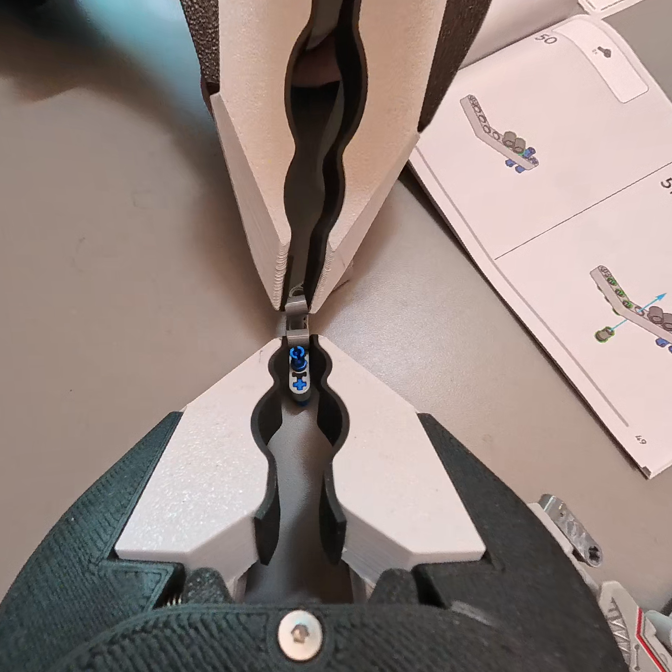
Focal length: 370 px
The picture puts point [662, 105] at a depth of 21 centimetres.
The camera sees point [120, 29] at a depth of 22 centimetres.
The depth at point [542, 371] is 16 centimetres.
The picture puts point [579, 226] at a depth of 18 centimetres.
The picture puts point [643, 355] at a depth of 16 centimetres.
